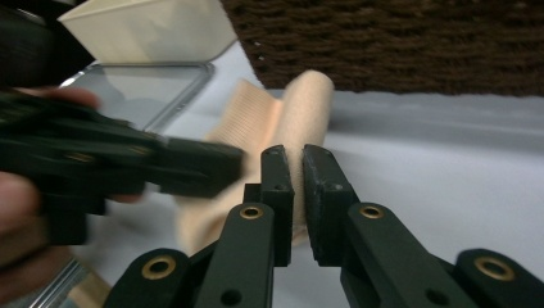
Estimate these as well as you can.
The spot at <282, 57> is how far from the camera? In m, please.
Roughly 0.201 m.

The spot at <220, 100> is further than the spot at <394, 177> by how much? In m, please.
Roughly 0.108 m.

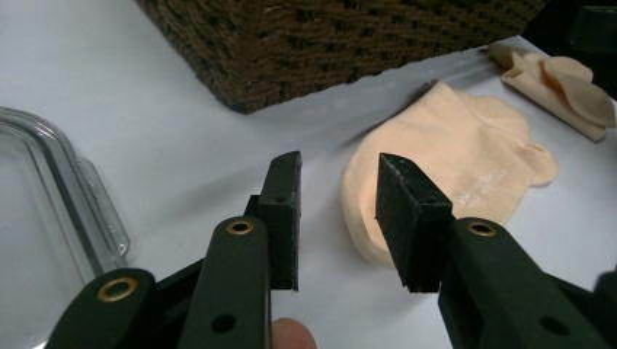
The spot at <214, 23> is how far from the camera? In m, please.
Roughly 0.134 m.

